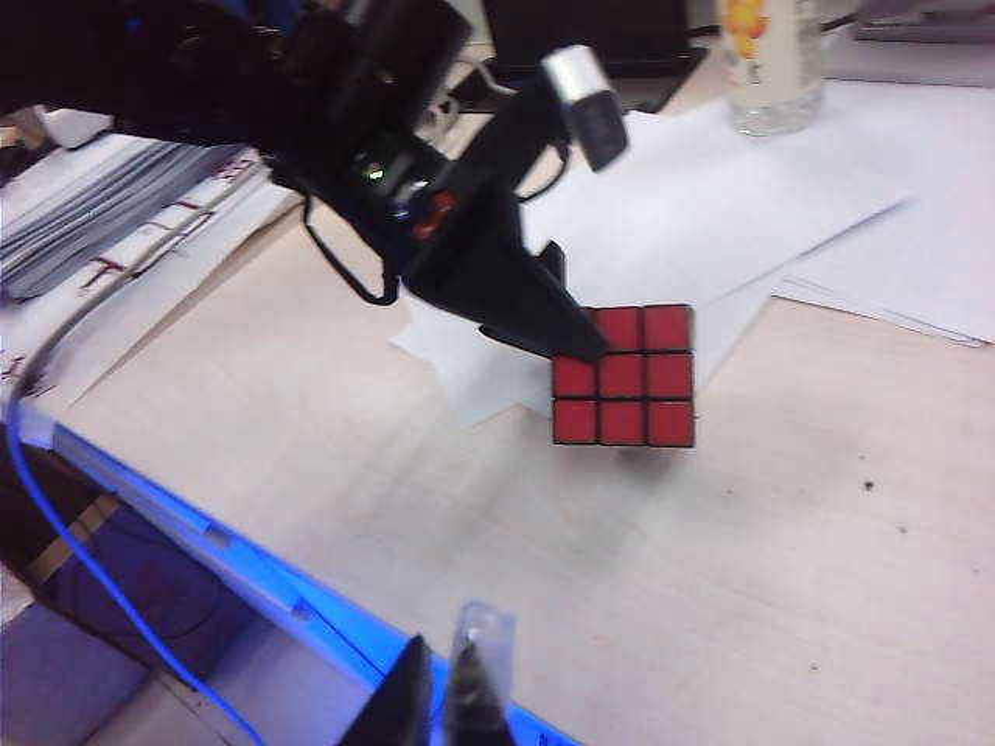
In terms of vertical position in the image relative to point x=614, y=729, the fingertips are further up.
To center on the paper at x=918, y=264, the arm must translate right.
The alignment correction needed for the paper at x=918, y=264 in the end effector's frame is 8.9in right and 2.8in down.
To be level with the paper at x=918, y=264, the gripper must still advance 11.8in.
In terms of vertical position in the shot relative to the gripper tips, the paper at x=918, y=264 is further up.
